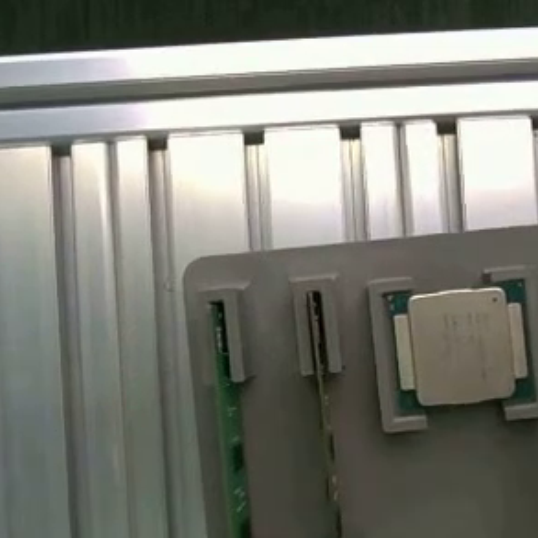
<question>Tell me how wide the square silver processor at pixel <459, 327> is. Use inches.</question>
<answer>I'd say 1.5 inches.</answer>
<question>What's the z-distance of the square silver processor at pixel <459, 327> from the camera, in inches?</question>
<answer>10.9 inches.</answer>
